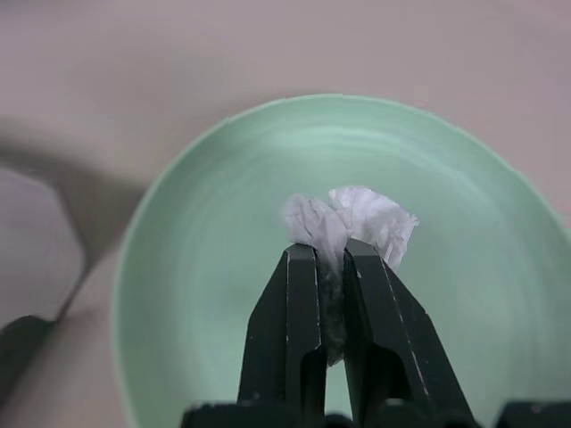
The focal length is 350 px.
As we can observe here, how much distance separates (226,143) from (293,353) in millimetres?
128

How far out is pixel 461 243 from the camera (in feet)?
0.575

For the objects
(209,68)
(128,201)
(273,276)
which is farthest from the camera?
(209,68)

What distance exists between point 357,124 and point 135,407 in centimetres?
16.3

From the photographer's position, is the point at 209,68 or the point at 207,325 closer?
the point at 207,325

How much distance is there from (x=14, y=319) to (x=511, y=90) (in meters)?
0.309

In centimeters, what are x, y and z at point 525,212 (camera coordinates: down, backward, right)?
(-0.1, -17.6, 12.4)

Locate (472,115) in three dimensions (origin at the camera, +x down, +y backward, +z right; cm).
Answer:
(-6.5, -22.6, 12.5)

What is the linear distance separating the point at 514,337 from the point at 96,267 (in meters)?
0.187

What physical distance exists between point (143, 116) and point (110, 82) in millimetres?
31

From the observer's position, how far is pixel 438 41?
0.830 feet

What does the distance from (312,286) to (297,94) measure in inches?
6.56

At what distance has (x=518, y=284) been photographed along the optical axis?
0.547 feet

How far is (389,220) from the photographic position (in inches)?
4.13

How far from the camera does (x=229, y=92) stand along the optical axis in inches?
8.07

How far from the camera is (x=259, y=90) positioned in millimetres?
210

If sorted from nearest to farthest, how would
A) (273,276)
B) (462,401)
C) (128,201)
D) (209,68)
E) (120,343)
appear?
(462,401) → (273,276) → (120,343) → (128,201) → (209,68)

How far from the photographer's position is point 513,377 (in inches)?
5.89

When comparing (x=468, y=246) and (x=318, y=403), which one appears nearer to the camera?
(x=318, y=403)

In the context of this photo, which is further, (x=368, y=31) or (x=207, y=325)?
(x=368, y=31)

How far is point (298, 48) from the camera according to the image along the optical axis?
231mm

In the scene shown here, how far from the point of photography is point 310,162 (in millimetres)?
187

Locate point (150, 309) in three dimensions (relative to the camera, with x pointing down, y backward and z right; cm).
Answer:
(3.7, -13.8, -5.1)
